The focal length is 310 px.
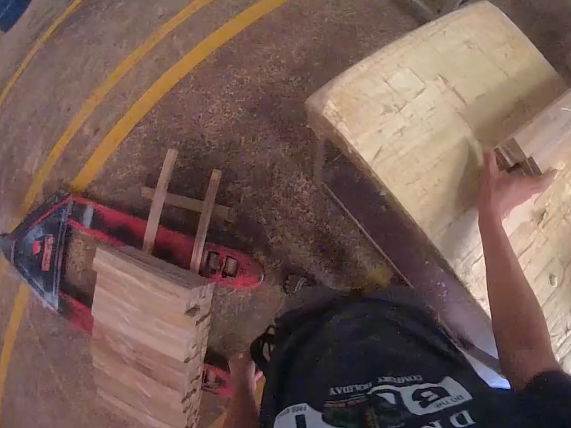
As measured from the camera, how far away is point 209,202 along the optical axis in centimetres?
128.9

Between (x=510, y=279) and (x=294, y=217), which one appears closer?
(x=510, y=279)

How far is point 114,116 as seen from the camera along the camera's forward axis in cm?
154.6

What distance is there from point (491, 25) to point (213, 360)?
5.510 feet

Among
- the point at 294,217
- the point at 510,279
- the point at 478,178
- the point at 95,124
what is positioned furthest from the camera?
the point at 95,124

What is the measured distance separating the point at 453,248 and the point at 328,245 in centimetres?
87.2

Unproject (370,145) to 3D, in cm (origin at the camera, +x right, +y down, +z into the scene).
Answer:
(14.5, -12.1, 51.8)

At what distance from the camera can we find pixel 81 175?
1.519m

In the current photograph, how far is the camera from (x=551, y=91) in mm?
481

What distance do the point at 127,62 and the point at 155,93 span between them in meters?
0.295

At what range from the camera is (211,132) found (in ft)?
4.813

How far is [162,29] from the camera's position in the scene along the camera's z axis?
1500 millimetres

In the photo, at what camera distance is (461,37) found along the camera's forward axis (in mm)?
521

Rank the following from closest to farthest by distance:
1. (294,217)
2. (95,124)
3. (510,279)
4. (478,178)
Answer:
(510,279), (478,178), (294,217), (95,124)

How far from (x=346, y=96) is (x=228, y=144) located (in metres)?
0.995

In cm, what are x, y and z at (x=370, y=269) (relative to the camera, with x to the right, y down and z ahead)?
(37.9, 25.1, 133.9)

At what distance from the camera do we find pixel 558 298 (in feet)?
1.462

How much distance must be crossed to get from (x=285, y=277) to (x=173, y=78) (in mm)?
1236

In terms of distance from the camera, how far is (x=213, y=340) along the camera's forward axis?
1384 mm

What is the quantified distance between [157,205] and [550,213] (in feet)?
4.543

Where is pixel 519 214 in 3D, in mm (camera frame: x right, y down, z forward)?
(450, -5, 478)

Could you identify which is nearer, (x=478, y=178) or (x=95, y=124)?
(x=478, y=178)

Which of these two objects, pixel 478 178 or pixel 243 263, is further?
pixel 243 263
